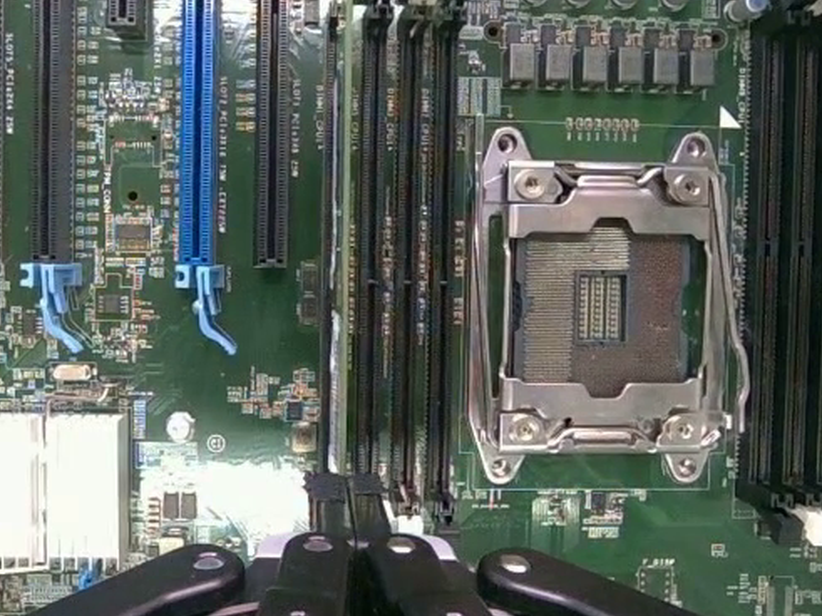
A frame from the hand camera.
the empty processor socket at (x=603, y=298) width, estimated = 0.048 meters.
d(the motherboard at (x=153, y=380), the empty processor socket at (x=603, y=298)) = 0.132 meters.
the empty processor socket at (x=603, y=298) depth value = 0.190 meters.
